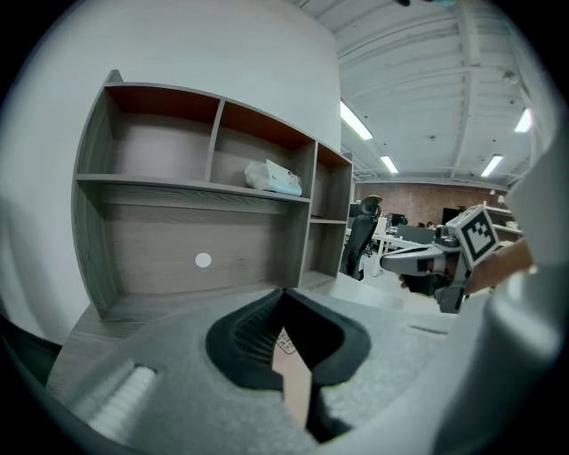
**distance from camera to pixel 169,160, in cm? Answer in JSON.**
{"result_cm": 28.1}

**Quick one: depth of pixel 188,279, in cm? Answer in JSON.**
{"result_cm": 36.2}

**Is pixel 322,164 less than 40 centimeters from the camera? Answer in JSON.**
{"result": false}

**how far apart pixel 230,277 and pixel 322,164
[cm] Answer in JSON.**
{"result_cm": 63.4}

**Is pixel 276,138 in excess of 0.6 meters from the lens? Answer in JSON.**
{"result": false}

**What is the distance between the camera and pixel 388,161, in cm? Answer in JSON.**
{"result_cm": 265.5}

